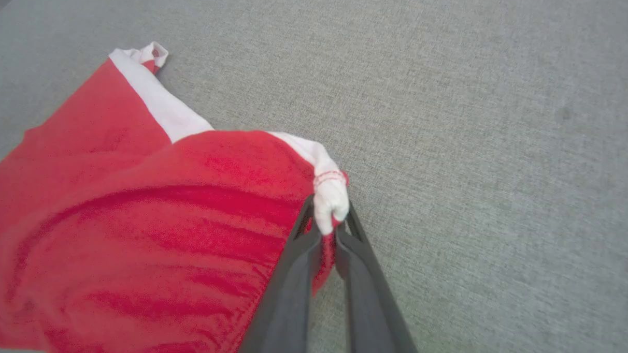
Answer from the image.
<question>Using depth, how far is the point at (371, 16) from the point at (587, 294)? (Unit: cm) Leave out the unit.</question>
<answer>20.3</answer>
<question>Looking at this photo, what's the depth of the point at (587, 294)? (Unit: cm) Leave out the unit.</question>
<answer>10.5</answer>
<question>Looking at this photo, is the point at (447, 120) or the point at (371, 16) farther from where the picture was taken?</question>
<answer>point at (371, 16)</answer>
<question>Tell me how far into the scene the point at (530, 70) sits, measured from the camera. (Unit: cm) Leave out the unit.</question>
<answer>14.8</answer>
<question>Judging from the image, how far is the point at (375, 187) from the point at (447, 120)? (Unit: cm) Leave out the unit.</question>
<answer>5.8</answer>
